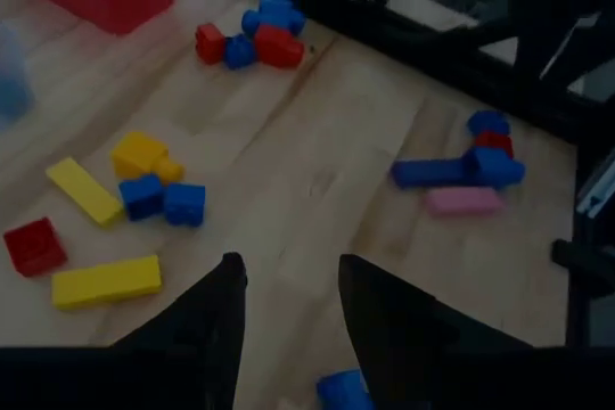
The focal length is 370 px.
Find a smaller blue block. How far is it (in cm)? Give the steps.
Pixel: (240, 55)
Opposite edges: (234, 37), (243, 66)
Span in pixels = √((243 - 234)² + (66 - 37)²) = 30 px
Physical span ≈ 3.3 cm
Depth = focal length × physical span / span in pixels = 370 × 3.3 / 30 = 40.7 cm
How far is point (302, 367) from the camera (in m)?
0.273
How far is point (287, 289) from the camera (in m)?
0.302
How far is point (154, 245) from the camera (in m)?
0.304
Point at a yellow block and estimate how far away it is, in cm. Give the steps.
Pixel: (126, 279)
Opposite edges: (52, 293), (159, 273)
Span in pixels = √((159 - 52)² + (293 - 273)²) = 109 px
Physical span ≈ 7.5 cm
Depth = focal length × physical span / span in pixels = 370 × 7.5 / 109 = 25.5 cm
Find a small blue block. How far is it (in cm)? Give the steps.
Pixel: (141, 191)
Opposite edges: (125, 203), (162, 190)
Span in pixels = √((162 - 125)² + (203 - 190)²) = 39 px
Physical span ≈ 3.0 cm
Depth = focal length × physical span / span in pixels = 370 × 3.0 / 39 = 28.5 cm
